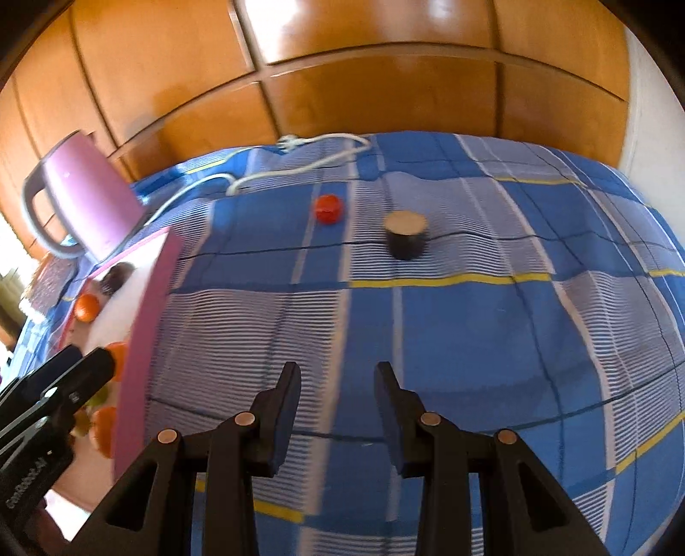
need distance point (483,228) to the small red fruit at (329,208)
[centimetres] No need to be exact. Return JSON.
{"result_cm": 14}
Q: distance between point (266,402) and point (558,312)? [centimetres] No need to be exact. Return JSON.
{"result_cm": 19}
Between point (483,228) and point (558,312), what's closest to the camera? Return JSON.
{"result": "point (558,312)"}
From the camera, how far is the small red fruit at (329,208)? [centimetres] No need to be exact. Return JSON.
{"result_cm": 23}
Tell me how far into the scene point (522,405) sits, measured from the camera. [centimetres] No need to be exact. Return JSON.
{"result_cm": 11}
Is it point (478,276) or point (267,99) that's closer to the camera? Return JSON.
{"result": "point (478,276)"}
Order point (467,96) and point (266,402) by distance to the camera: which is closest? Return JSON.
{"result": "point (266,402)"}
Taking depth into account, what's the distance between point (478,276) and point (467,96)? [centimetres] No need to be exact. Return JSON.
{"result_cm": 35}
